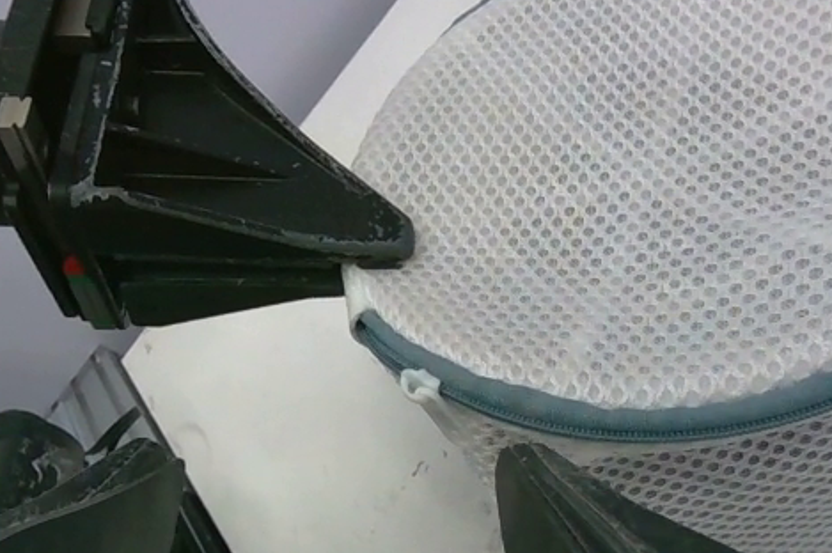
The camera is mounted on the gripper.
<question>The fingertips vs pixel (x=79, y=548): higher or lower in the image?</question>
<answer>Higher.</answer>
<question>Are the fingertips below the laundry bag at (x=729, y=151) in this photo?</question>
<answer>Yes.</answer>
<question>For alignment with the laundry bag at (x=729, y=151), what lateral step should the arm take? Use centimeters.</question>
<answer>Right by 9.0cm.</answer>
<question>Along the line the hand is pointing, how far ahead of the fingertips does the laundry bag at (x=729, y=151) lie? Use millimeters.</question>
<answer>Roughly 68mm.</answer>
